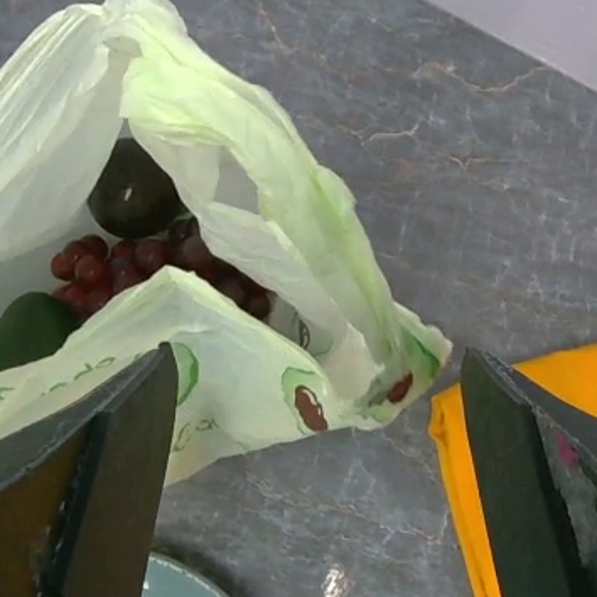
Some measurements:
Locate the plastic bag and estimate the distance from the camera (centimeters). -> column 196, row 373, 31.5 cm
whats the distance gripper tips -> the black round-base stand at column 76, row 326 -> no black round-base stand visible
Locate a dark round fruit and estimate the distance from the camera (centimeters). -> column 137, row 189, 40.4 cm
